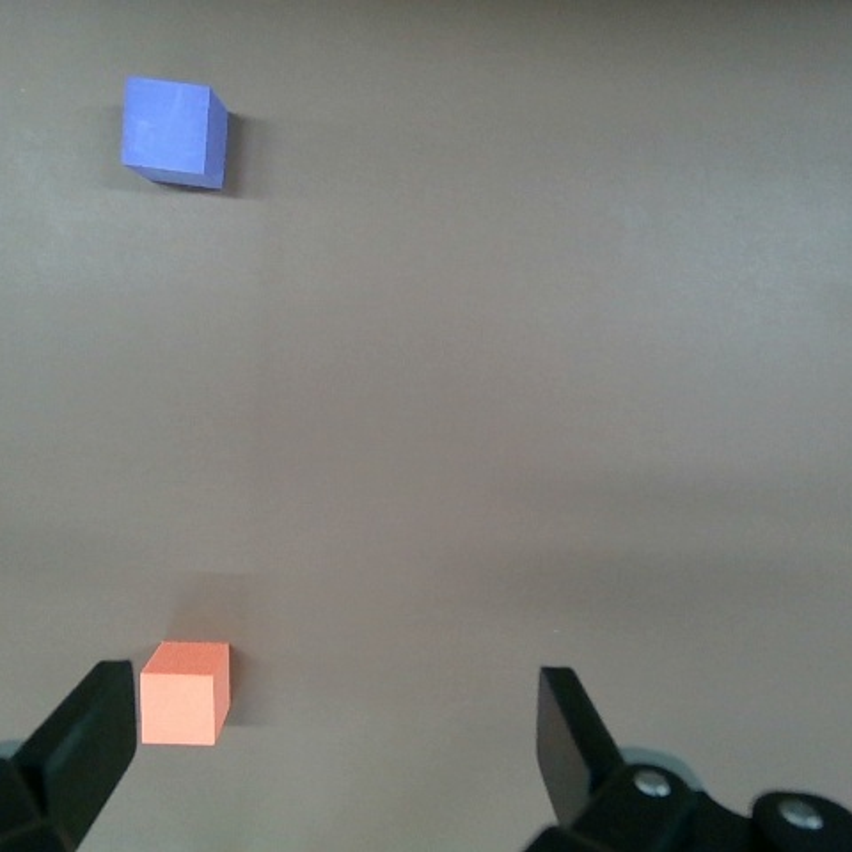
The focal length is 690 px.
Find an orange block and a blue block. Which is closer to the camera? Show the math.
Orange block: pixel (183, 678), depth ≈ 55.6 cm
Blue block: pixel (176, 123), depth ≈ 48.1 cm
Depths: 48.1 < 55.6
Answer: blue block
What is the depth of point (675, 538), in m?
0.602
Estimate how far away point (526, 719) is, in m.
0.630
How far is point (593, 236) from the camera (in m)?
0.557
